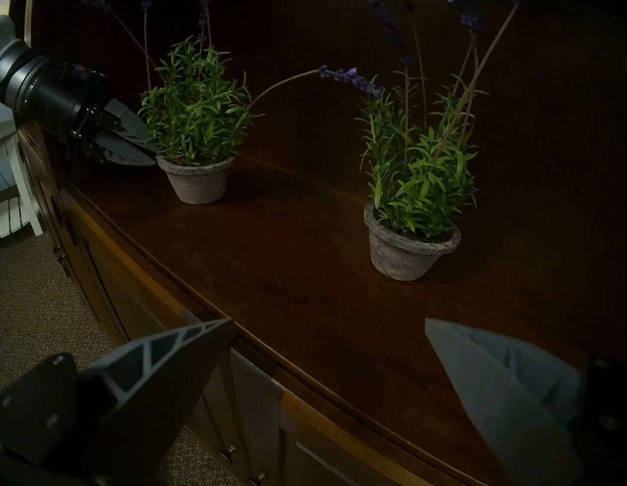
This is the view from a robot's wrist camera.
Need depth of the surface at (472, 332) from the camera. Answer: The surface at (472, 332) sits about 3.4 inches away.
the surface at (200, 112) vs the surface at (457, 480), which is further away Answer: The more distant is the surface at (200, 112).
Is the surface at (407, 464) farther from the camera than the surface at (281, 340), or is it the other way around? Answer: The surface at (281, 340) is further.
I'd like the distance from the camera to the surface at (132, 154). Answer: That's 14.1 inches.
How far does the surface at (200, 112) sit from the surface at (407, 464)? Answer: Estimated: 14.9 inches.
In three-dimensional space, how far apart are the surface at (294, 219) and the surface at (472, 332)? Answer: I'd say 12.1 inches.
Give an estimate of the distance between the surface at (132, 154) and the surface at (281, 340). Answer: My estimate is 12.3 inches.
